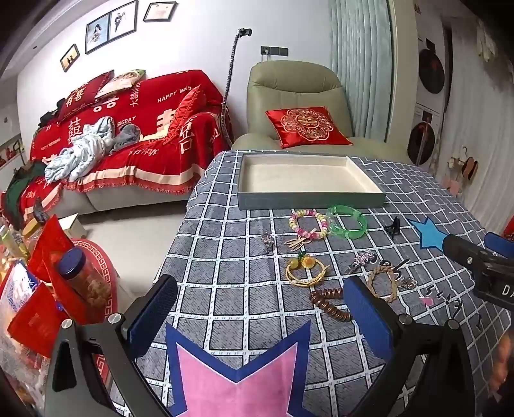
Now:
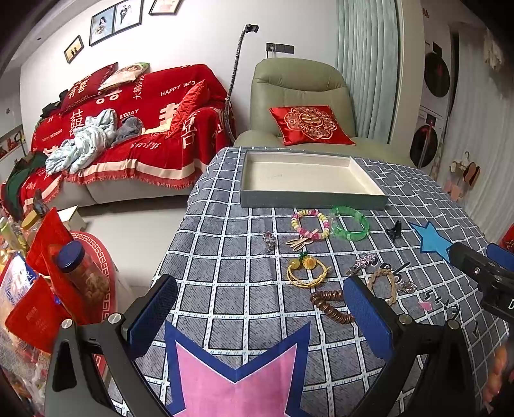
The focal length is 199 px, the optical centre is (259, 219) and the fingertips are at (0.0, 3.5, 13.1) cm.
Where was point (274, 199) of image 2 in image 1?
[271, 200]
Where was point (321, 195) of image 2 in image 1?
[318, 195]
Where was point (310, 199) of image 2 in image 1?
[308, 199]
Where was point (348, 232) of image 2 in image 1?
[346, 230]
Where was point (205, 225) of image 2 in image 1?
[203, 228]
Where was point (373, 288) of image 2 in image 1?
[372, 286]
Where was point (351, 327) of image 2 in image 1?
[351, 325]
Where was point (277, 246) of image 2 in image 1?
[275, 246]
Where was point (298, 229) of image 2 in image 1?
[296, 230]
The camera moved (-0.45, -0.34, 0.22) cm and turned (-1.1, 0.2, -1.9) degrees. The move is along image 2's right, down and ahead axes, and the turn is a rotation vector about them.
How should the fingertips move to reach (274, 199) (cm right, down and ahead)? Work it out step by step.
In image 1: (271, 200)
Lens distortion: small
Corrected for the turn = (271, 200) rotated by (1.1, -0.2, 1.9) degrees = (271, 197)
Disparity in x = 271 − 274 = -3 px, too small to triangulate
Estimated depth ≈ 33.3 cm
Right of the camera = (x − centre x) × depth ÷ focal length = (274 − 259) × 33.3 ÷ 199 = 2.5 cm
Down from the camera = (y − centre y) × depth ÷ focal length = (199 − 219) × 33.3 ÷ 199 = -3.3 cm
From the fingertips = (right, down, depth) − fingertips = (2.5, -3.3, 33.3) − (0.0, 3.5, 13.1) = (2.5, -6.8, 20.2) cm
Between the fingers? no
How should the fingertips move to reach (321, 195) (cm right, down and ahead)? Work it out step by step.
In image 1: (318, 195)
Lens distortion: small
Corrected for the turn = (318, 195) rotated by (1.1, -0.2, 1.9) degrees = (318, 193)
Disparity in x = 318 − 321 = -3 px, too small to triangulate
Estimated depth ≈ 32.7 cm
Right of the camera ≈ 10.6 cm
Down from the camera ≈ -4.0 cm
From the fingertips = (right, down, depth) − fingertips = (10.6, -4.0, 32.7) − (0.0, 3.5, 13.1) = (10.6, -7.5, 19.6) cm
Between the fingers? no
